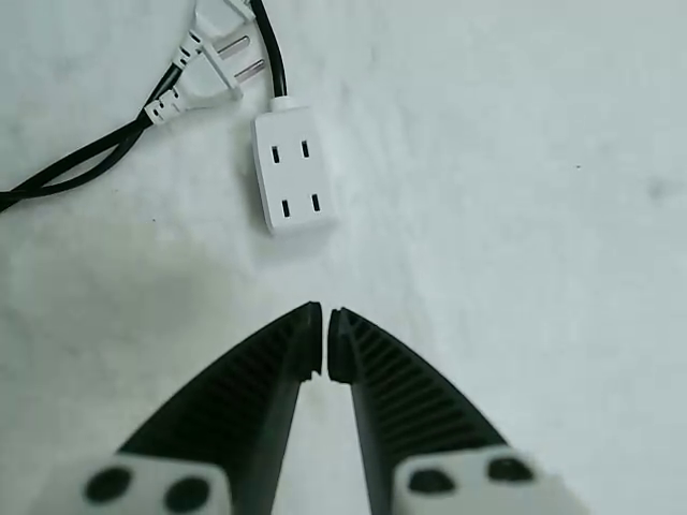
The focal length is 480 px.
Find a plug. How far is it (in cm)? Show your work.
Position in the image: (287, 149)
Opposite edges: (278, 98), (302, 229)
Size in the image = √((302 - 278)² + (229 - 98)²) = 133 px
Real size ≈ 5.7 cm
Depth = focal length × real size / size in the image = 480 × 5.7 / 133 = 20.6 cm
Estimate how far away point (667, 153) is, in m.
0.215
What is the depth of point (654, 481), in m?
0.209
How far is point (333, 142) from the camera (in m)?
0.212
